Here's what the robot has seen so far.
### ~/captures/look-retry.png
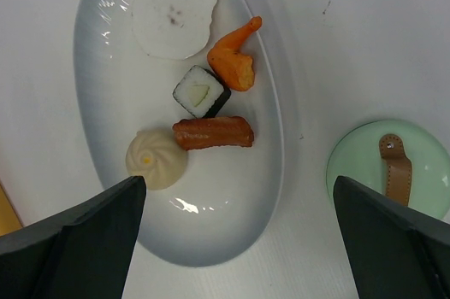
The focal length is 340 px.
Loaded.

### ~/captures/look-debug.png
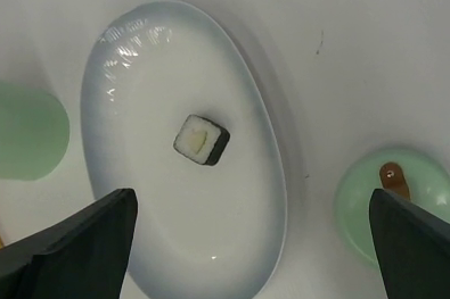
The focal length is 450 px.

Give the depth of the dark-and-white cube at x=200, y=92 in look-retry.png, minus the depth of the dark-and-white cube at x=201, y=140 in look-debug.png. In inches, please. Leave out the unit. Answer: -4.3
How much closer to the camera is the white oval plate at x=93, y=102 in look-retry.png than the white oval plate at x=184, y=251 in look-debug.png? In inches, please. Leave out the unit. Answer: 3.8
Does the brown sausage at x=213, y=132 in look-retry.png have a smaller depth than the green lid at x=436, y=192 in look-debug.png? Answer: Yep.
